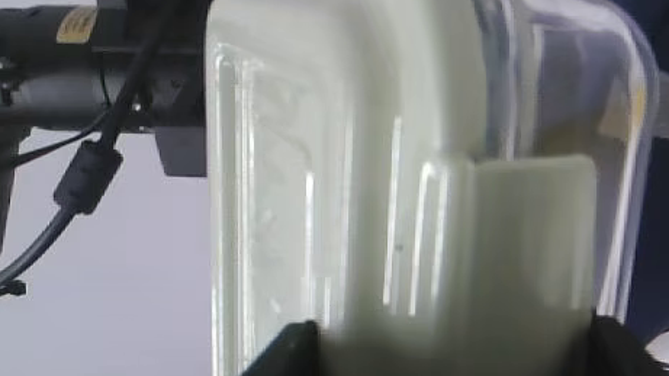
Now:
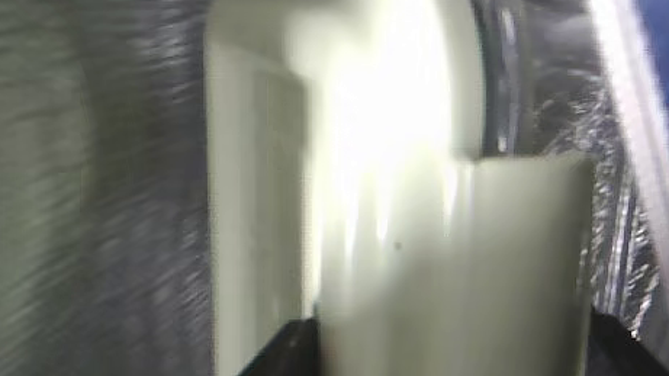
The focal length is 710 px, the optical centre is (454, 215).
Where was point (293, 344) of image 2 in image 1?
on the gripper
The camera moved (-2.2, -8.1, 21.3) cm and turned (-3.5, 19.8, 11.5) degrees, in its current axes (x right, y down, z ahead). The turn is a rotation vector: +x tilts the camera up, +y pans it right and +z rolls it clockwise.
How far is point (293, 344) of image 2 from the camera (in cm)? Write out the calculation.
Same point in image 1: it moves with the camera, so can't triangulate
Depth ≈ 10.5 cm
